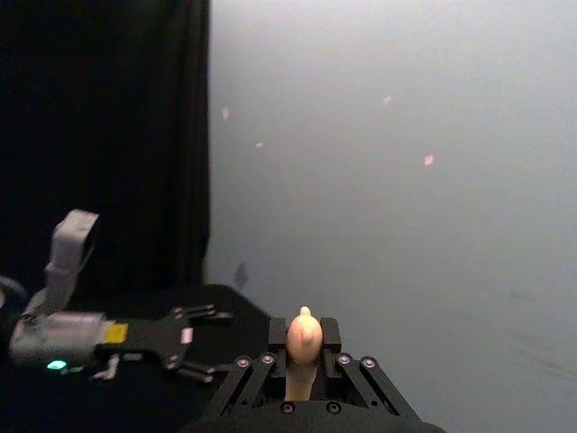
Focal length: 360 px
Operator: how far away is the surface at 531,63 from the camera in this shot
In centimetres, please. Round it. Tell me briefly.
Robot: It's roughly 36 centimeters from the lens.
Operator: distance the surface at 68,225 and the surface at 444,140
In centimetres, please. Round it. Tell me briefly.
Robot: Around 42 centimeters.
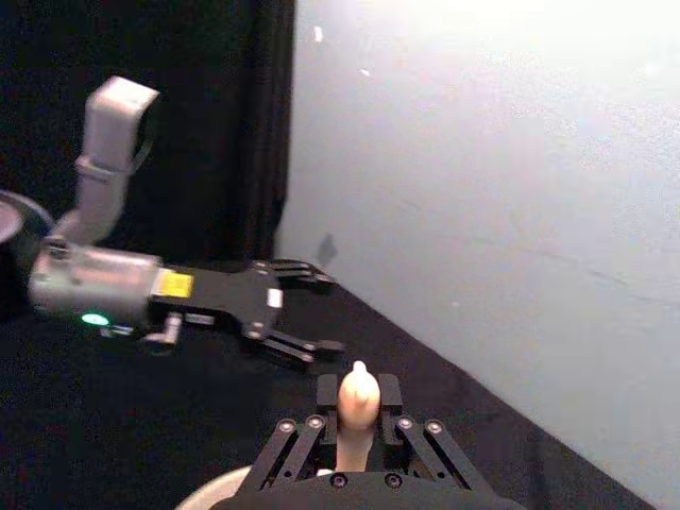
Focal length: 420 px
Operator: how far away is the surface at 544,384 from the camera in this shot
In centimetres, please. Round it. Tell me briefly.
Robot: It's roughly 44 centimeters from the lens.
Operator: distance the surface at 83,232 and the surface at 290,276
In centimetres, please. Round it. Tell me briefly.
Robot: Around 16 centimeters.
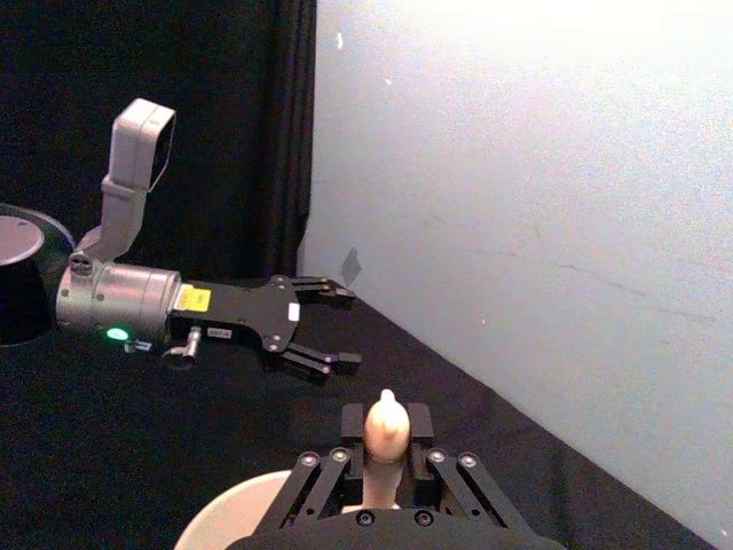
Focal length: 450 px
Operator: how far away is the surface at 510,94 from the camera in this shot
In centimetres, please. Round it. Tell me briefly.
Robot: It's roughly 51 centimeters from the lens.
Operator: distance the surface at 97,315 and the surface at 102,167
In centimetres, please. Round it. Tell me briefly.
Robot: Around 63 centimeters.
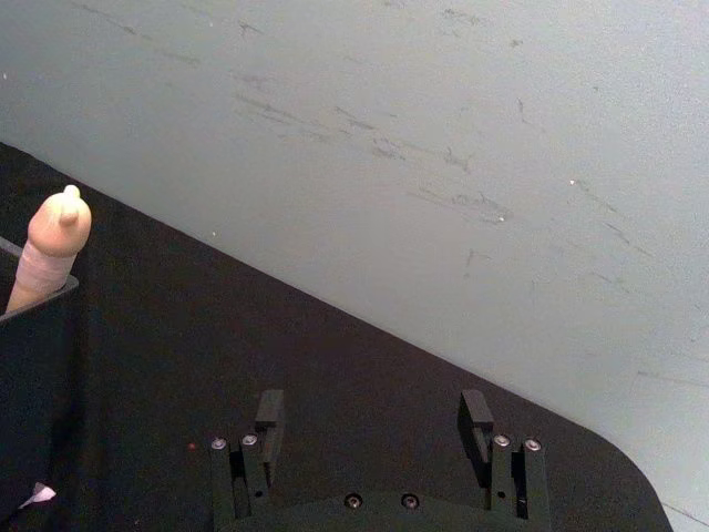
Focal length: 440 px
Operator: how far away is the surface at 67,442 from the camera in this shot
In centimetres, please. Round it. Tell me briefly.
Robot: It's roughly 25 centimeters from the lens.
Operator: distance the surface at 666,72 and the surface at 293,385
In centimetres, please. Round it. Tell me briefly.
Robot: Around 36 centimeters.
